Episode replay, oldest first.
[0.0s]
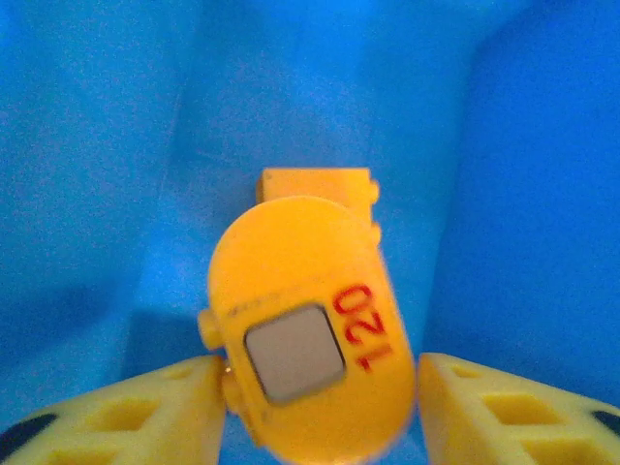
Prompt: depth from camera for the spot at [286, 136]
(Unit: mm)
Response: 163 millimetres

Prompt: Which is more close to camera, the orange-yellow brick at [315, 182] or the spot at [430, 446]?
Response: the spot at [430, 446]

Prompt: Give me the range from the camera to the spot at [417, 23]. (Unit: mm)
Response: 176 millimetres

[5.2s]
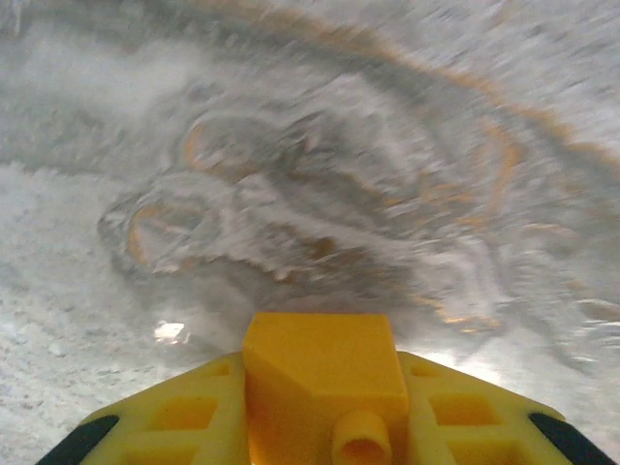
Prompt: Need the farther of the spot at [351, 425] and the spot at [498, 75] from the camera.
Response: the spot at [498, 75]

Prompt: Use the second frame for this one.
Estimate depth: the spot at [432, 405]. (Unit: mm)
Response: 68 millimetres

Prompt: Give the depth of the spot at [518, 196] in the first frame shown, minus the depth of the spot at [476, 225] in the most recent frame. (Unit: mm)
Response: 38 millimetres

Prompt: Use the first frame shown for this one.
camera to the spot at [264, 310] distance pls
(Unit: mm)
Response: 84 millimetres

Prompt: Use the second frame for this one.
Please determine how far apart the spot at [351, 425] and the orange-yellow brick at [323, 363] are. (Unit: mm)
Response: 13 millimetres

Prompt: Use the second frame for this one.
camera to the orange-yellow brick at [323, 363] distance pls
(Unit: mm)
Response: 71 millimetres

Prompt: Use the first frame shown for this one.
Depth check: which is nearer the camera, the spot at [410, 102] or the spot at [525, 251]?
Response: the spot at [525, 251]

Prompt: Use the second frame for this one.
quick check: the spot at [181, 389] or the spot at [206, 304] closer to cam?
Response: the spot at [181, 389]

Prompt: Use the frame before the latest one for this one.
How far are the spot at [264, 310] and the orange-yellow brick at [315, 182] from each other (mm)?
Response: 60 millimetres

